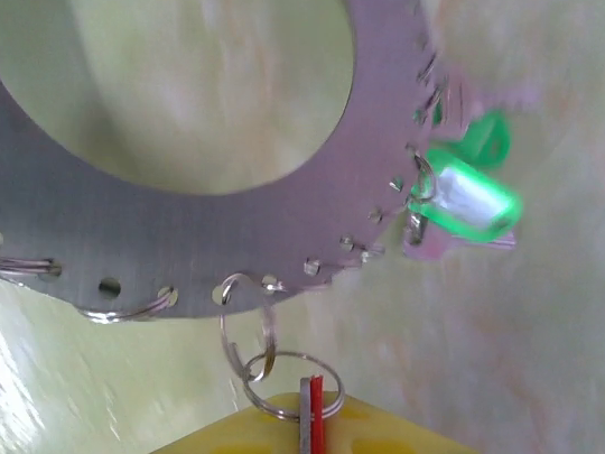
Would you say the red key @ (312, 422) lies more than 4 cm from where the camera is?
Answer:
Yes
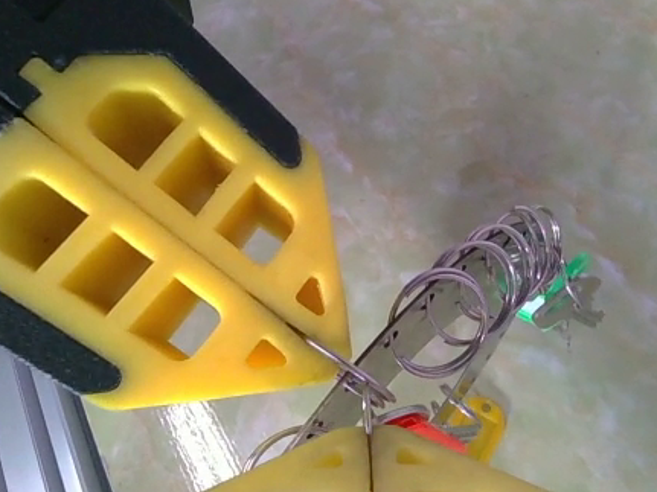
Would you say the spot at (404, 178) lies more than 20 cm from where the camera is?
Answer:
Yes
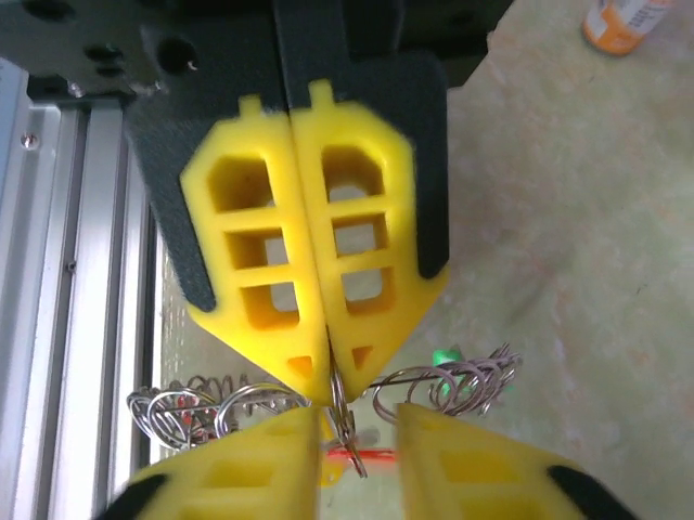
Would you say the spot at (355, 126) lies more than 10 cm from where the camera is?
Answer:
No
